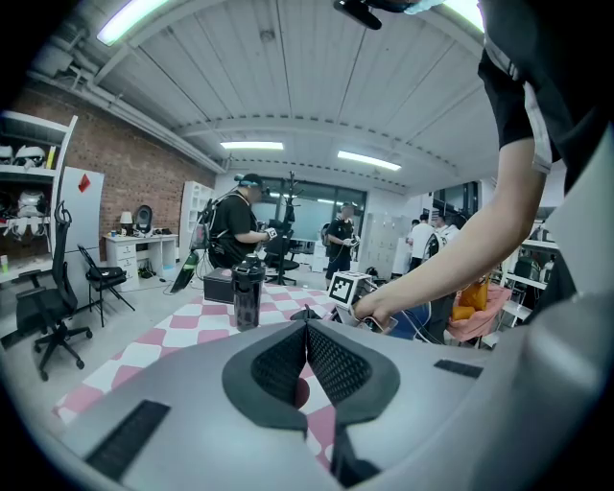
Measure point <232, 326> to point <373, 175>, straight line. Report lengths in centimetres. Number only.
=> 451.5
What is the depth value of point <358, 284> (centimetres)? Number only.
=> 28.9
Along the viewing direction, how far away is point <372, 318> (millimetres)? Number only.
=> 259
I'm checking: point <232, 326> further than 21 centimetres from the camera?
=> Yes.
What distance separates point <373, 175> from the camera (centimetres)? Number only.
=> 365.2
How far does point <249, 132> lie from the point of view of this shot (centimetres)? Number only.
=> 241.0
